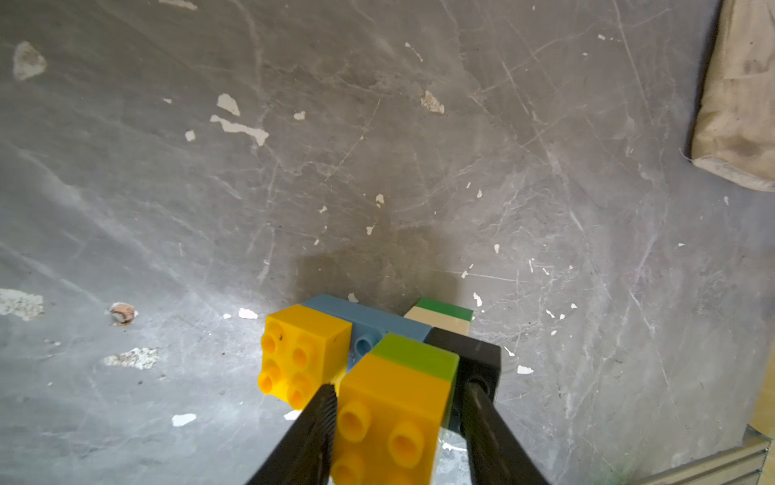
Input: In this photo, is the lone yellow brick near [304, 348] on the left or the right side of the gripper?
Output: left
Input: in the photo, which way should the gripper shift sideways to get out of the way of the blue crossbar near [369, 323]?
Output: right
